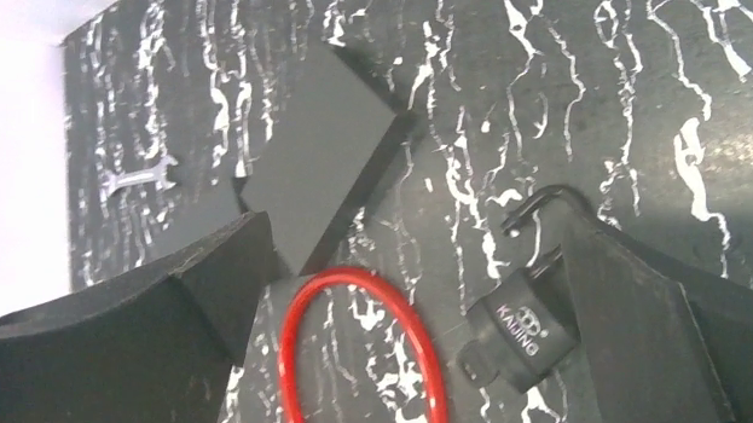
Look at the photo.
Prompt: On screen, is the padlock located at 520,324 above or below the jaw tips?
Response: below

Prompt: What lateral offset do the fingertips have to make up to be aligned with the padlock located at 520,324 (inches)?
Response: right: 2.5

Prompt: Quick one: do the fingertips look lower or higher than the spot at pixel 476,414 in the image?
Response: higher

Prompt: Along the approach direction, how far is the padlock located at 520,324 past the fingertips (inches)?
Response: 1.3

